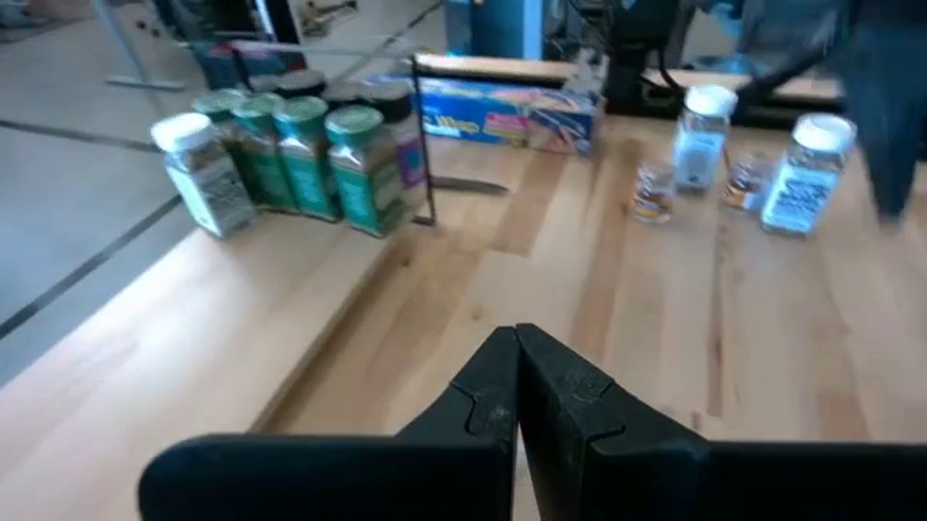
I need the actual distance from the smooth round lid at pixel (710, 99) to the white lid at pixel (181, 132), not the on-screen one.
About 0.483 m.
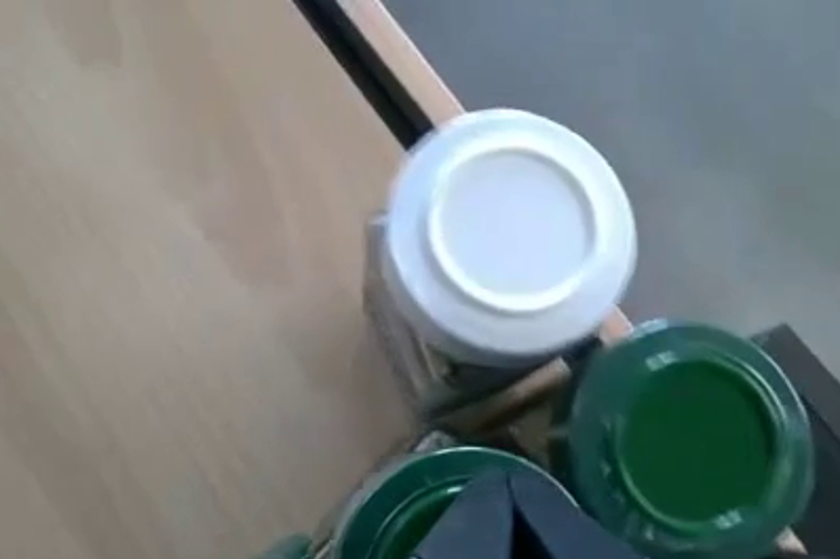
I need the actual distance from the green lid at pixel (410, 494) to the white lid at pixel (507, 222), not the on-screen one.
About 0.049 m.
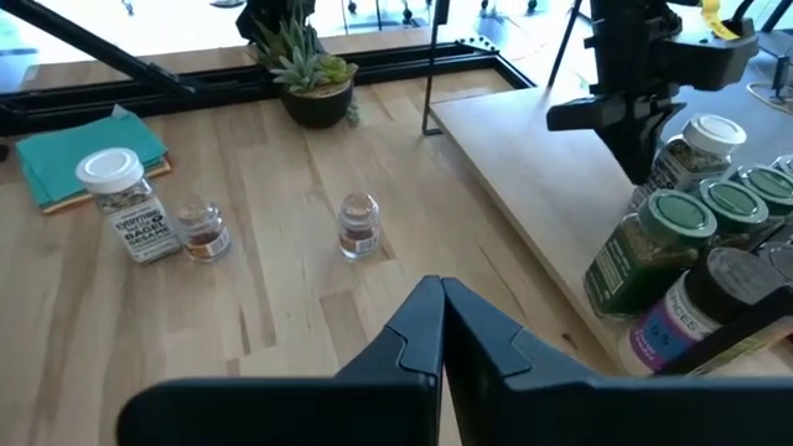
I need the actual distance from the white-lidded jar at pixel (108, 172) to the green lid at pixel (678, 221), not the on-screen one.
About 0.421 m.
